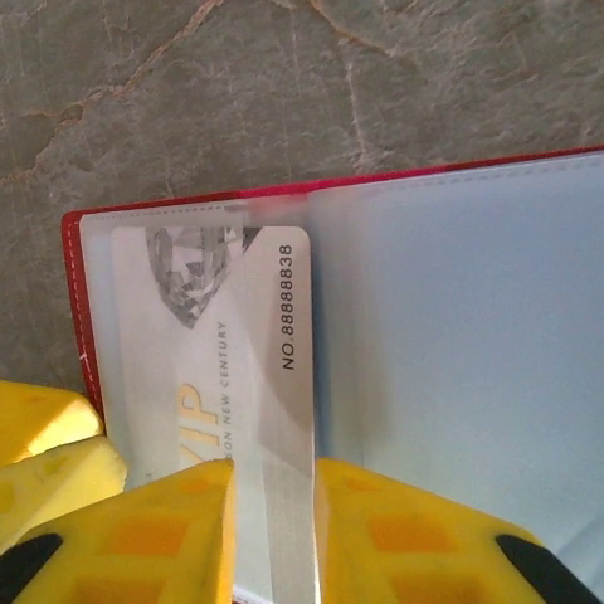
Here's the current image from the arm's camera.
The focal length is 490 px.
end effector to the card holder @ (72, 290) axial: 63 millimeters
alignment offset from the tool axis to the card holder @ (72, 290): 60 millimeters to the left and 11 millimeters up
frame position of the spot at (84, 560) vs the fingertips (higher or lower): lower
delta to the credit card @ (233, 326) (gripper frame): 9 millimeters to the left, 21 millimeters up and 23 millimeters forward
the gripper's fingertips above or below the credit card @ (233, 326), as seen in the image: below
